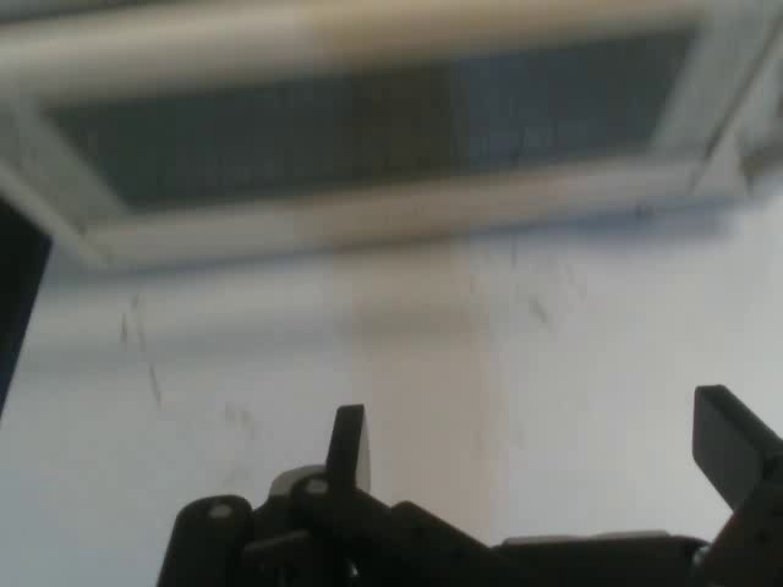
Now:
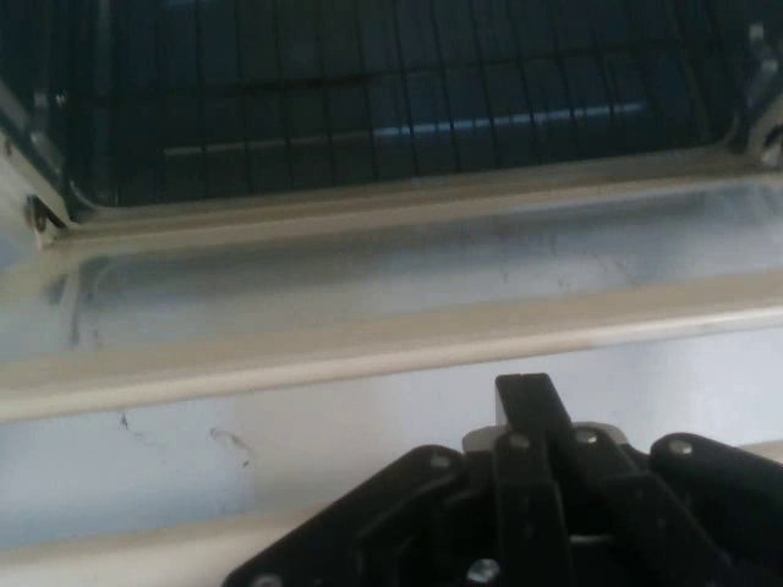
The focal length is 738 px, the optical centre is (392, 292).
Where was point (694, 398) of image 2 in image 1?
[618, 382]
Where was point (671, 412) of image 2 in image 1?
[597, 394]
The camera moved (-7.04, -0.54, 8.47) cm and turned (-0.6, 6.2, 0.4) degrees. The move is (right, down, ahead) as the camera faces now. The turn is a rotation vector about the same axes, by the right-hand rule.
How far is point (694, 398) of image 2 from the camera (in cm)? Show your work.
In image 1: (618, 382)
Lens distortion: small
With the camera's turn undone = (618, 382) rotated by (0.6, -6.2, -0.4) degrees = (533, 371)
Disparity in x = 533 − 694 = -161 px
Pixels from centre = 533 − 392 = 141 px
Depth = (focal length × move right − pixels from centre × move ahead) ÷ disparity = (738 × (-7.04) − 141 × 8.47) ÷ (-161) = (-5195.52 − 1194.27) ÷ (-161) = -6389.79 ÷ (-161) = 39.7 cm
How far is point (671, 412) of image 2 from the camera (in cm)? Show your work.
In image 1: (597, 394)
Lens distortion: small
With the camera's turn undone = (597, 394) rotated by (0.6, -6.2, -0.4) degrees = (514, 383)
Disparity in x = 514 − 671 = -157 px
Pixels from centre = 514 − 392 = 122 px
Depth = (focal length × move right − pixels from centre × move ahead) ÷ disparity = (738 × (-7.04) − 122 × 8.47) ÷ (-157) = (-5195.52 − 1033.34) ÷ (-157) = -6228.86 ÷ (-157) = 39.7 cm
